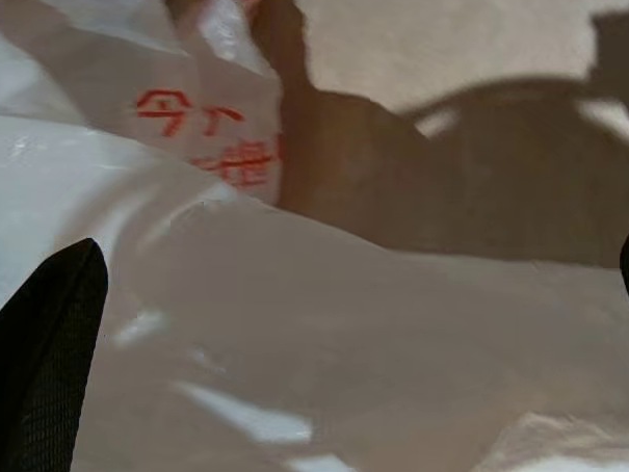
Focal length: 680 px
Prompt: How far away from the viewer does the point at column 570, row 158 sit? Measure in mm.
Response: 270 millimetres.

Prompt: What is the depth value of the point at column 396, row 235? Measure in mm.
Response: 307 millimetres.

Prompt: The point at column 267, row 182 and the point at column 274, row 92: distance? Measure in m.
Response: 0.042 metres.

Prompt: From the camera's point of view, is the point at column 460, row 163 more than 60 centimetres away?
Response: No.

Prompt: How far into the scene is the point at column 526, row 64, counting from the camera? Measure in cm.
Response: 28.0 centimetres.

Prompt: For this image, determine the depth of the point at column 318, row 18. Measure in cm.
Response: 33.2 centimetres.

